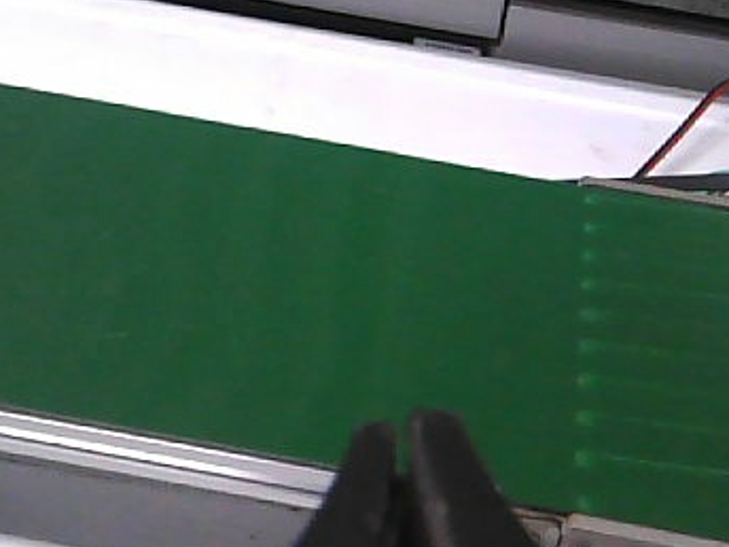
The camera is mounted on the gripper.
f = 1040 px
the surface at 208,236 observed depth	0.369 meters
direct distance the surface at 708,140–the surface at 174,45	0.288 meters
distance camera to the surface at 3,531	0.358 meters
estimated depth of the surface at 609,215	0.390 meters
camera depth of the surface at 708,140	0.537 meters
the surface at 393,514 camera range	0.091 meters
